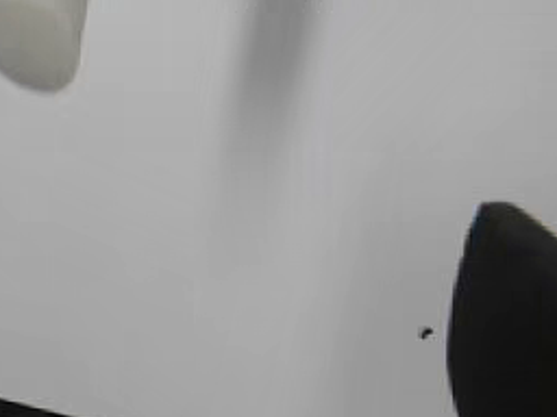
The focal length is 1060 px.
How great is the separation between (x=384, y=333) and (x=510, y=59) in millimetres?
92

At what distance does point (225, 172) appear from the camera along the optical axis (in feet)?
1.09

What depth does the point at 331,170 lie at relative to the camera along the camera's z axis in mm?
331

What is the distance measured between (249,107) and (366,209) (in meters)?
0.05

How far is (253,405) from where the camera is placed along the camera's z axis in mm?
345

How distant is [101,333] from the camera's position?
34.3 centimetres

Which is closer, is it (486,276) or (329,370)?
(486,276)

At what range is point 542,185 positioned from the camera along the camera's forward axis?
0.33 m

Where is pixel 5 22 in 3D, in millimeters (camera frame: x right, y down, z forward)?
(-48, -32, 183)

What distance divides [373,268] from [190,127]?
71 mm

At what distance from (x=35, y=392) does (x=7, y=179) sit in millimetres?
69

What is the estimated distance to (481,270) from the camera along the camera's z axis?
0.384 feet

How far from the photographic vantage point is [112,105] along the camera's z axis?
1.085ft

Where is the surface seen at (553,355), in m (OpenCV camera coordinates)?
(0.025, 0.013, 0.101)

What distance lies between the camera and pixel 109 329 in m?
0.34

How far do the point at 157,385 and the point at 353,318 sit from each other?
0.215 ft

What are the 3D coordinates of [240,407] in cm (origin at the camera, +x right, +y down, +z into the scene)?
(-1.2, 6.2, 34.6)

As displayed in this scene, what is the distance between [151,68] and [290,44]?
0.145 feet

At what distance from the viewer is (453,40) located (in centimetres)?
32.3

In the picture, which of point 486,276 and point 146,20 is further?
point 146,20
